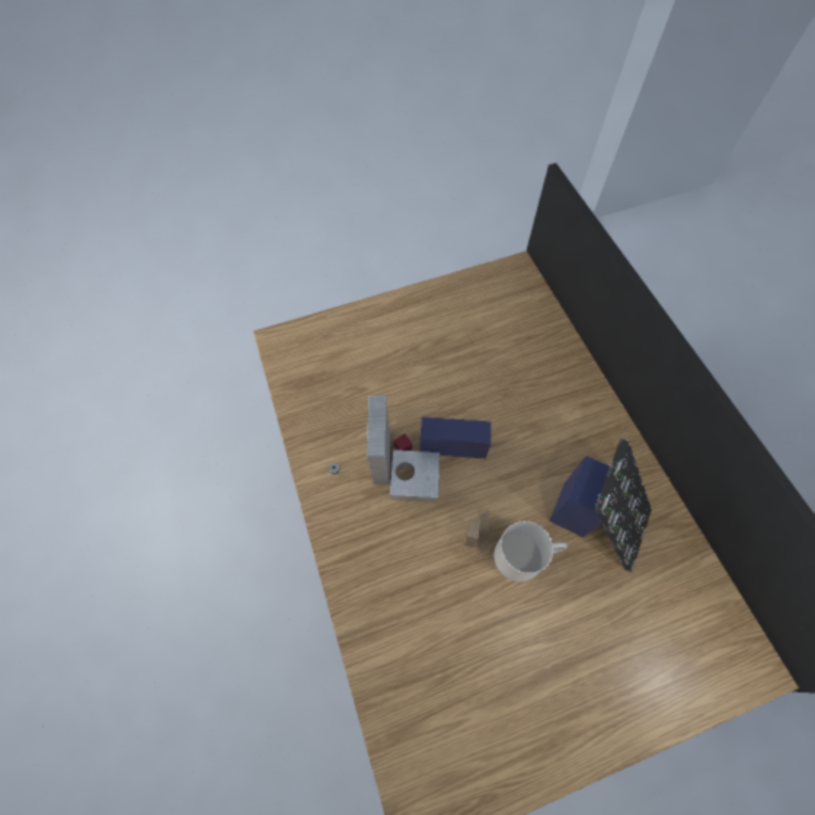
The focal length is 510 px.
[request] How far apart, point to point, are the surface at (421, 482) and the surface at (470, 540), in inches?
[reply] 6.1 inches
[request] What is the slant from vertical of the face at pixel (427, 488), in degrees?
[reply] 90°
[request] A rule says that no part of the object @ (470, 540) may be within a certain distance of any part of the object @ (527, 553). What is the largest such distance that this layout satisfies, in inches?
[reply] 1.6 inches
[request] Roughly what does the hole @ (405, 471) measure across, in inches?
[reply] 1.6 inches
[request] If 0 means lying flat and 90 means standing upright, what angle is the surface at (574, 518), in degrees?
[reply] 90°
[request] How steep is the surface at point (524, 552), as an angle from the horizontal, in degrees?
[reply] 0°
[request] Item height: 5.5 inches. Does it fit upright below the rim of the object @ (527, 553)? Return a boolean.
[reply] false
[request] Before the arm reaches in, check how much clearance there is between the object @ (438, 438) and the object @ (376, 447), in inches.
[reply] 2.6 inches
